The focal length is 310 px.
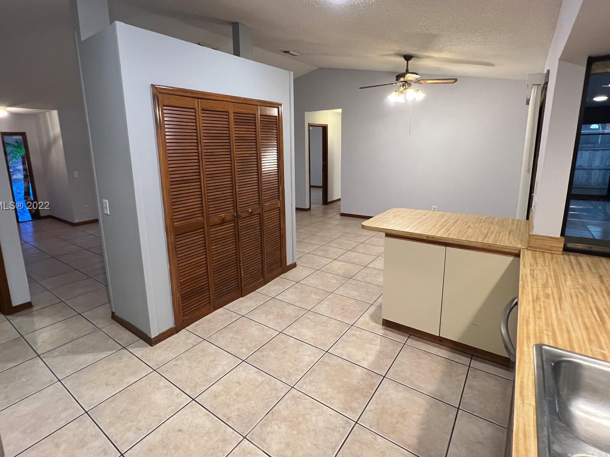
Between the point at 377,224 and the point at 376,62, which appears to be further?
the point at 376,62

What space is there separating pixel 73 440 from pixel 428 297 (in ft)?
7.79

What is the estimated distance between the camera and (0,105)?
475 cm

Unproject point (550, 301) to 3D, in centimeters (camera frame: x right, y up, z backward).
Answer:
(100, -29, -140)

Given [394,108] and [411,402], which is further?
[394,108]

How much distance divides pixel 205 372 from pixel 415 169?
16.1 ft

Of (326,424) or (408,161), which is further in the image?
(408,161)

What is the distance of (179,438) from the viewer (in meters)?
1.70

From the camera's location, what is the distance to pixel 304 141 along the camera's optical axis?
22.7ft

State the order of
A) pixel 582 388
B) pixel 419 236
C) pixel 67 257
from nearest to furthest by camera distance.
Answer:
pixel 582 388 < pixel 419 236 < pixel 67 257

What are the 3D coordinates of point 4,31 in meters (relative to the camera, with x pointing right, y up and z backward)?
(-3.13, 2.05, -2.91)

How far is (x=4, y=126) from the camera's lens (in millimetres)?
5751

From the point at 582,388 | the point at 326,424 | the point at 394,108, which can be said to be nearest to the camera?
the point at 582,388

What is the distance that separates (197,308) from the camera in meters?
2.73

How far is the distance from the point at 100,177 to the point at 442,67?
4.52 meters

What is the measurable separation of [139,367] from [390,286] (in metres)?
1.95

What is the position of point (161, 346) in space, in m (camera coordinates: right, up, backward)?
(-1.11, -0.89, -2.41)

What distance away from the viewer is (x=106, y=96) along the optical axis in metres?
2.05

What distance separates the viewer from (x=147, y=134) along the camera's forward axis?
2.10 meters

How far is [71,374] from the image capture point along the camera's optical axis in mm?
2116

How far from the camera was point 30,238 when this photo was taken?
17.1 feet

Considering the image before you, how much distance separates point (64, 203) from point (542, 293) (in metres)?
7.52

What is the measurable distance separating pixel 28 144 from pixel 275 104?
621 centimetres
